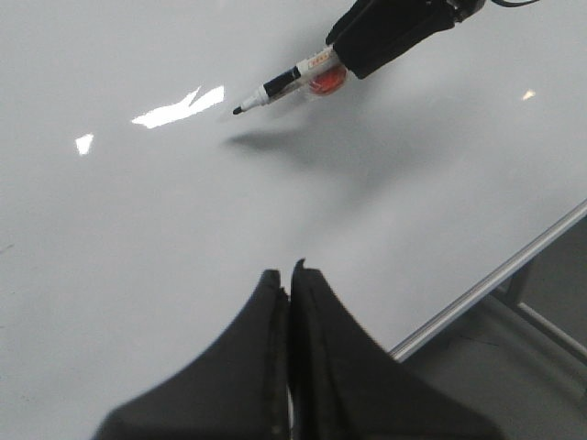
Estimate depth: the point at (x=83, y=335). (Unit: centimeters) 32.3 cm
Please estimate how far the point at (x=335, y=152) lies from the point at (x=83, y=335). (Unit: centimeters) 24.8 cm
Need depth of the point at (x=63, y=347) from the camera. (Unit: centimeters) 31.7 cm
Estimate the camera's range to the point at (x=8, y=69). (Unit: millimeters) 294 mm
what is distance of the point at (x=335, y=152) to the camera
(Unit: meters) 0.409 m
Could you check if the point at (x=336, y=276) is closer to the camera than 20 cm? nope
